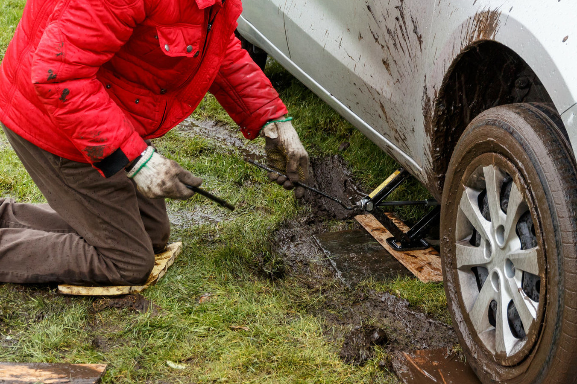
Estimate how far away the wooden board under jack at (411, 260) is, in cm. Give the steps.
Edge pixels: (367, 213), (442, 279)
Actual size ≈ 37.8 cm
Size in the image = √((442 − 367)² + (279 − 213)²) = 100 px
Focal length ≈ 760 px
Depth = focal length × actual size / size in the image = 760 × 37.8 / 100 = 287.3 cm
